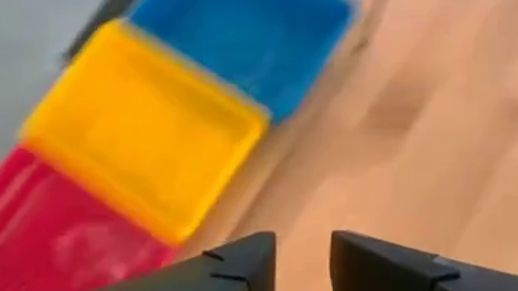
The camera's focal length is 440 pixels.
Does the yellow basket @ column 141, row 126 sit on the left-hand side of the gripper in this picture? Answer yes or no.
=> yes
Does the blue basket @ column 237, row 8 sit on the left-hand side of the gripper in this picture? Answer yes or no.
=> yes
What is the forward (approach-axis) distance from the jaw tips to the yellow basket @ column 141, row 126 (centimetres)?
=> About 29.1 centimetres.
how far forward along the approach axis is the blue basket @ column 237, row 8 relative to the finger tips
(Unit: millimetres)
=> The blue basket @ column 237, row 8 is 360 millimetres ahead.
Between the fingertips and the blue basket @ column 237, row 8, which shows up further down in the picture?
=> The fingertips are further down in the picture.
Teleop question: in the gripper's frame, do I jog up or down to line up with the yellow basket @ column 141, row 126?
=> Shift down.
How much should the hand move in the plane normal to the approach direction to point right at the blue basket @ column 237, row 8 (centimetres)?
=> The gripper should go 3.7 centimetres to the left and 6.6 centimetres up.
